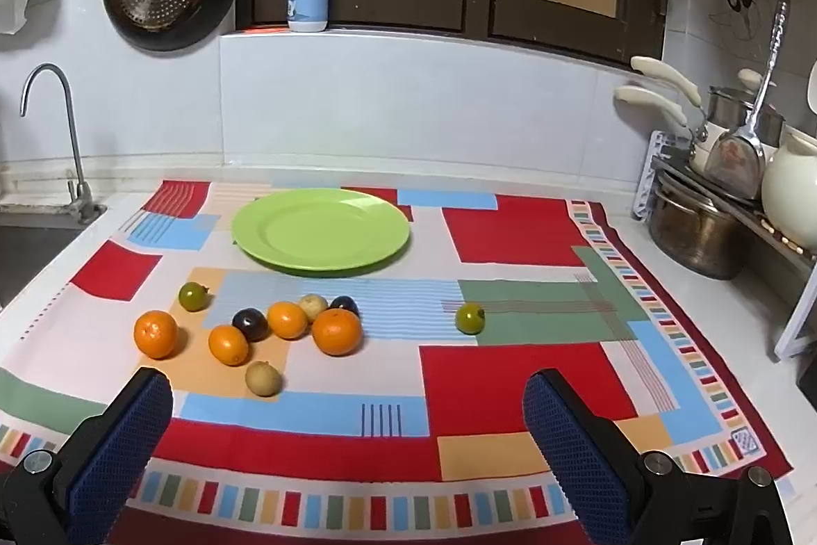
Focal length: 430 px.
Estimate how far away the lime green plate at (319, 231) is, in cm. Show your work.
Actual size ≈ 21.7 cm
Opposite edges: (231, 232), (408, 228)
Size in pixels = √((408 - 231)² + (232 - 228)²) = 177 px
Depth = focal length × actual size / size in pixels = 430 × 21.7 / 177 = 52.7 cm
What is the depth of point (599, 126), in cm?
60.0
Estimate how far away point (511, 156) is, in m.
0.636
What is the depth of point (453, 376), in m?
0.334
